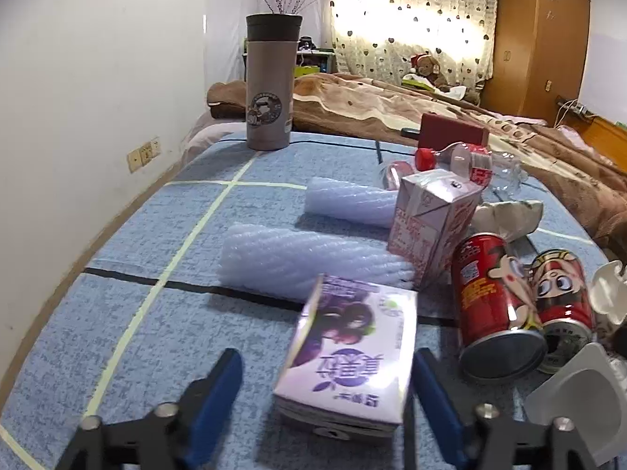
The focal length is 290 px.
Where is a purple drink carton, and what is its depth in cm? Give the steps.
Pixel: (349, 358)
Endpoints: (288, 347), (410, 371)
Span in the image = √((410 − 288)² + (371 − 347)²) = 124 px
True span ≈ 5.0 cm
Depth = focal length × true span ÷ span in the image = 290 × 5.0 ÷ 124 = 11.7 cm
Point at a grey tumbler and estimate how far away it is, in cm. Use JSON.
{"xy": [270, 81], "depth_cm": 29.9}
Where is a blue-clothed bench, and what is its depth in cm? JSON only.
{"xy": [143, 329], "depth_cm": 14.7}
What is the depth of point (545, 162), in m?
0.728
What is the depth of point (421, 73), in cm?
191.7
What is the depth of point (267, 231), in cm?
17.1
